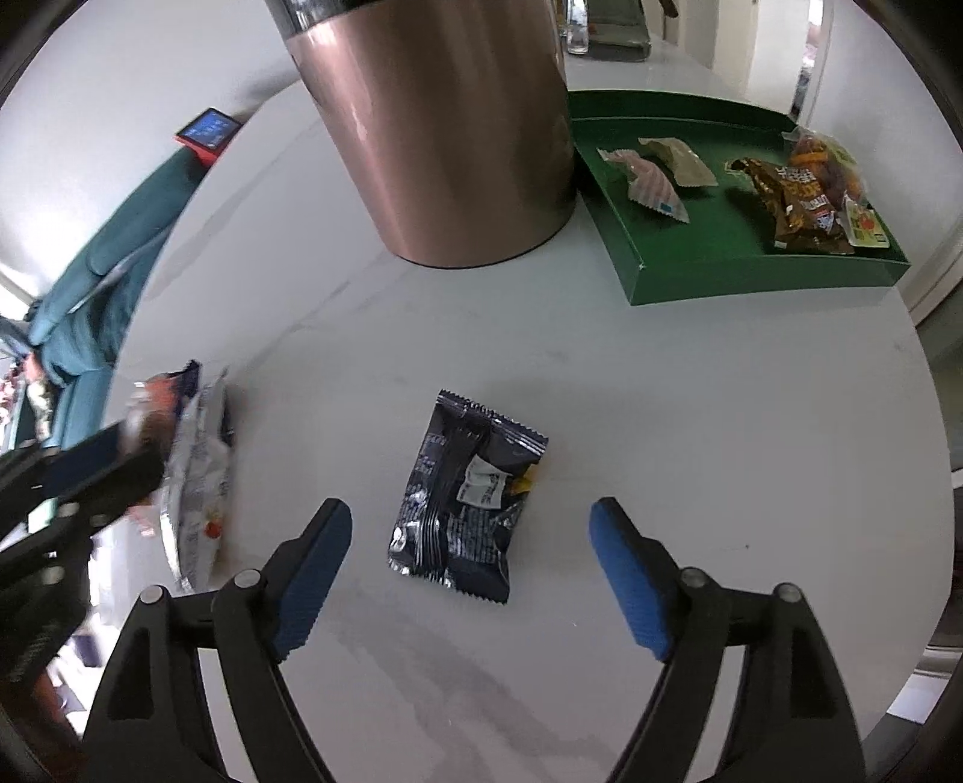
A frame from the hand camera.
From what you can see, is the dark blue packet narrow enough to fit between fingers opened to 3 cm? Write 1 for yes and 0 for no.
0
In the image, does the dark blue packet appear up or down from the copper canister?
down
